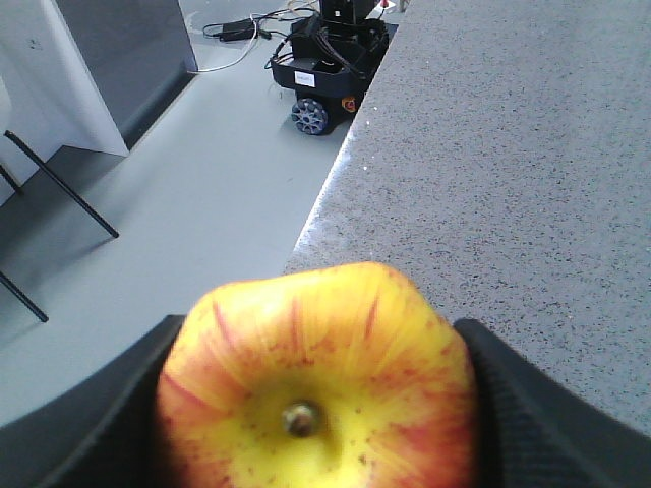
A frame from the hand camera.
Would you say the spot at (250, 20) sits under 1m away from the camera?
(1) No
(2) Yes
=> 1
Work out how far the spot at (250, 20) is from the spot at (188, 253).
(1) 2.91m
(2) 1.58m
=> 2
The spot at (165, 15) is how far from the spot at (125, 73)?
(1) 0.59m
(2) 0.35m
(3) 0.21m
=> 2
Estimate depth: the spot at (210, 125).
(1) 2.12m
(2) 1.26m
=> 1
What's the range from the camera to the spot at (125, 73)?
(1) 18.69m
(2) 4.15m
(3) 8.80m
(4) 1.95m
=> 4
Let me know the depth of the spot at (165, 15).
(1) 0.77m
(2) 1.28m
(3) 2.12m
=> 3
